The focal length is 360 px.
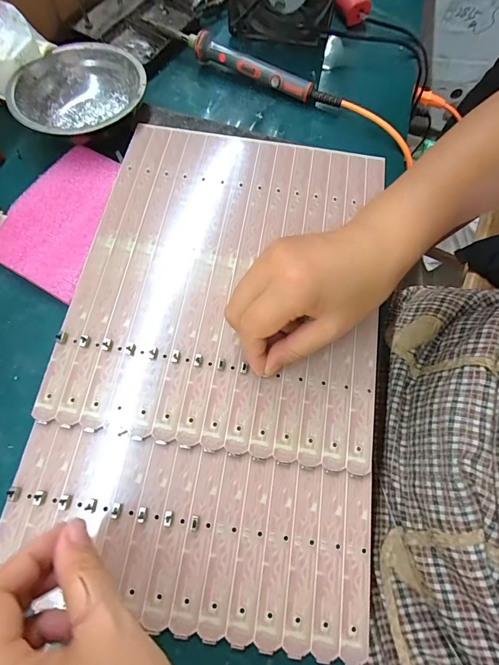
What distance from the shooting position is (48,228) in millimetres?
311

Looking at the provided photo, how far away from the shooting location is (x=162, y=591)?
221mm

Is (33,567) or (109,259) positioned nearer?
(33,567)

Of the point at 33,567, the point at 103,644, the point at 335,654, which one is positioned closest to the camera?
the point at 103,644

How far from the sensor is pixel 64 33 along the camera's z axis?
0.400 metres

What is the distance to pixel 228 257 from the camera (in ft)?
0.972

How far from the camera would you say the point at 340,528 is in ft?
0.778

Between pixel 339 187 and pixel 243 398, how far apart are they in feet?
0.687

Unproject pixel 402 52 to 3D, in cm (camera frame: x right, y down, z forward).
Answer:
(18.2, -33.3, 42.3)

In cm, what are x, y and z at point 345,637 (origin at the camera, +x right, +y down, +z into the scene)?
(5.8, 18.4, 21.5)

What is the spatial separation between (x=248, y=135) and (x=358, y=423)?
286 mm

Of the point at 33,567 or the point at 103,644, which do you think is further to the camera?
the point at 33,567

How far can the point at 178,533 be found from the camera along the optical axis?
9.11 inches

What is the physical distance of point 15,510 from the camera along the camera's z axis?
234 mm

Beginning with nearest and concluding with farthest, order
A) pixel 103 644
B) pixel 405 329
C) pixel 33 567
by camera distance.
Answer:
1. pixel 103 644
2. pixel 33 567
3. pixel 405 329

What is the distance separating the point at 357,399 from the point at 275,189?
7.76 inches

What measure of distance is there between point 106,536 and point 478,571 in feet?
0.880

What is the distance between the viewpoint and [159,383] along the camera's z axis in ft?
0.853

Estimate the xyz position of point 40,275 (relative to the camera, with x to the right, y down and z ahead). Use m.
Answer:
(-0.173, -0.047, 0.293)

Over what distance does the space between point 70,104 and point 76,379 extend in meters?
0.318

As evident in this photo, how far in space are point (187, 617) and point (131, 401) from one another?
0.138 metres

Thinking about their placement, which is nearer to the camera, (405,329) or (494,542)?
(494,542)

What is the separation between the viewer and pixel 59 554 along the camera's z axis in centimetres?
17.4
